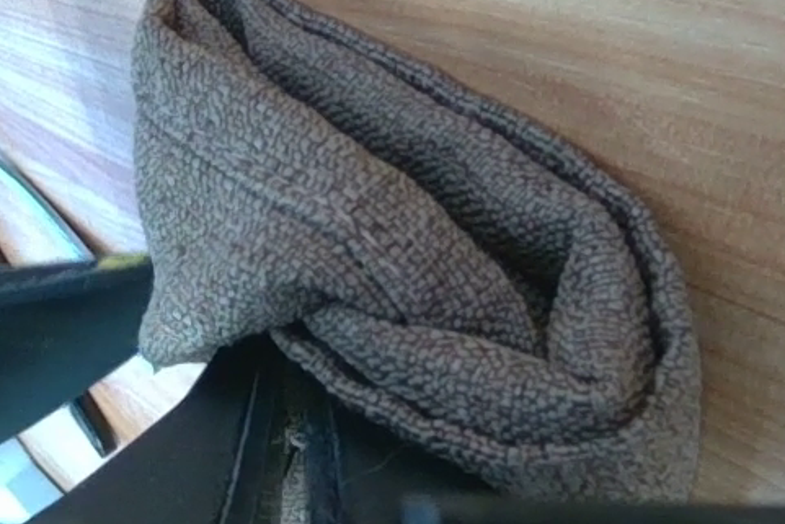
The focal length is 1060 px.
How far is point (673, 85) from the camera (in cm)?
8.8
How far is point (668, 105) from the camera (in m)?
0.090
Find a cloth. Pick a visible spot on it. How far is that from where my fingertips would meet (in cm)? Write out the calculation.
Where the fingertips would meet: pixel (288, 335), depth ~ 14.9 cm
Cloth: pixel (382, 222), depth ~ 10.4 cm
Ahead = object depth - fingertip depth = 10.4 - 14.9 = -4.5 cm
Right of the fingertips ~ 0.9 cm
Down from the fingertips ~ -1.6 cm
Total distance = sqrt(ahead**2 + right**2 + down**2) = sqrt((-4.5)**2 + 0.9**2 + (-1.6)**2) = 4.9 cm
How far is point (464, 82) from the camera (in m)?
0.110
